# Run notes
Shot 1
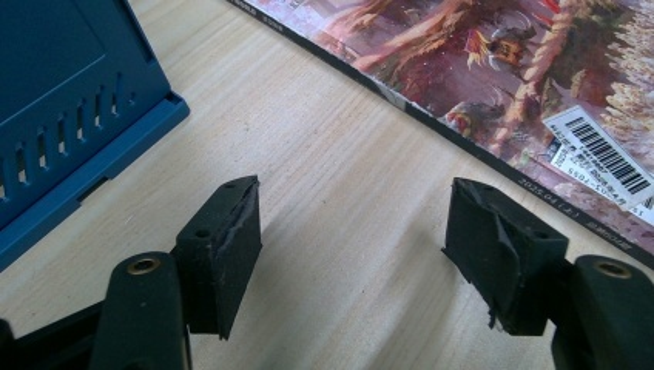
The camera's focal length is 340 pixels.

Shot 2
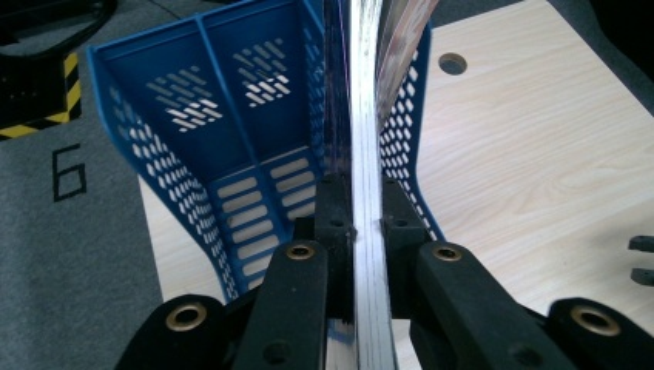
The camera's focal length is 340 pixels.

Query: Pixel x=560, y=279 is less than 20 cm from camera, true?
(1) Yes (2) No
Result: 2
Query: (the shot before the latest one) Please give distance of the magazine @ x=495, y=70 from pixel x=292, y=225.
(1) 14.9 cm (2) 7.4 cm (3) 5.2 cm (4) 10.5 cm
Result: 4
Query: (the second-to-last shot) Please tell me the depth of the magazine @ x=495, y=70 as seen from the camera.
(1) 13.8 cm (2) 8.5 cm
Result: 1
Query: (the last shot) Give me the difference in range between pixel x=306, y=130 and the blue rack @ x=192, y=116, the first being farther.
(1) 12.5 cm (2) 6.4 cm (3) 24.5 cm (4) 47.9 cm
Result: 1
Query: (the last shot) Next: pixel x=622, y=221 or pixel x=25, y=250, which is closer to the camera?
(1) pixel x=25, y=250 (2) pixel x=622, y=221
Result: 2
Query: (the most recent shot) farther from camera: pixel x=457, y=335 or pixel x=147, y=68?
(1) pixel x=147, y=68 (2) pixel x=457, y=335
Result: 1
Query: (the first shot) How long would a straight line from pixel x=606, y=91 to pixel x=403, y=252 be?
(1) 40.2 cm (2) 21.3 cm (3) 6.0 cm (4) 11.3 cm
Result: 4
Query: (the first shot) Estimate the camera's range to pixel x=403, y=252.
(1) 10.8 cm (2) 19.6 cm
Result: 1
